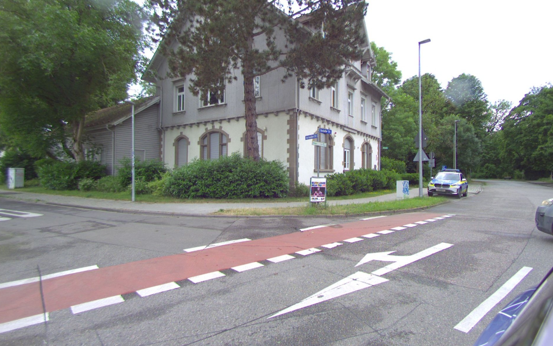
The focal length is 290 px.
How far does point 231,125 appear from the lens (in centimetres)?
1904

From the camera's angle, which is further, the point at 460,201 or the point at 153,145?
the point at 153,145

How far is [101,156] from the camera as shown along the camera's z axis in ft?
72.8

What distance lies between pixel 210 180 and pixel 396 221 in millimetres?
8136

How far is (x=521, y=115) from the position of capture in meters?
72.5

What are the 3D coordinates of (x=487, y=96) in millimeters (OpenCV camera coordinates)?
(40070, -13922, 55479)

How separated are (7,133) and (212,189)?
707 inches

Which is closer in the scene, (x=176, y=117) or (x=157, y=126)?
(x=176, y=117)

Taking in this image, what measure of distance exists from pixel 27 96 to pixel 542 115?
202ft

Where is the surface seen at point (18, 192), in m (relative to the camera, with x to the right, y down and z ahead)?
(-17.09, 1.24, 19.13)

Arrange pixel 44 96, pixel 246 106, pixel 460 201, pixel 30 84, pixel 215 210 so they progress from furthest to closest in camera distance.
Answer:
pixel 44 96 > pixel 30 84 > pixel 460 201 > pixel 246 106 > pixel 215 210

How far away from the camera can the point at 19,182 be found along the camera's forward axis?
73.5 ft

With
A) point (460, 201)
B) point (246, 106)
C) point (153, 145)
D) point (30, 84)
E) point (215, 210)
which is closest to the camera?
point (215, 210)

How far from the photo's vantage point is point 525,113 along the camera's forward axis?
71.7 meters

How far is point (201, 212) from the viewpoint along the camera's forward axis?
1035 cm

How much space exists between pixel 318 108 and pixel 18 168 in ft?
76.4

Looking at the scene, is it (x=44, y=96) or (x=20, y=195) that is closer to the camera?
(x=20, y=195)

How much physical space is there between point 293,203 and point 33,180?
24.8 meters

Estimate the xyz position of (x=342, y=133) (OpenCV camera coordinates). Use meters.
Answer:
(4.87, -2.81, 21.67)

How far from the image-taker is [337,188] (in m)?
16.3

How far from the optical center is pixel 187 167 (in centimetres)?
1496

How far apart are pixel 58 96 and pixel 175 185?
505 inches

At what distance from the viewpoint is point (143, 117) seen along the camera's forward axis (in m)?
22.8
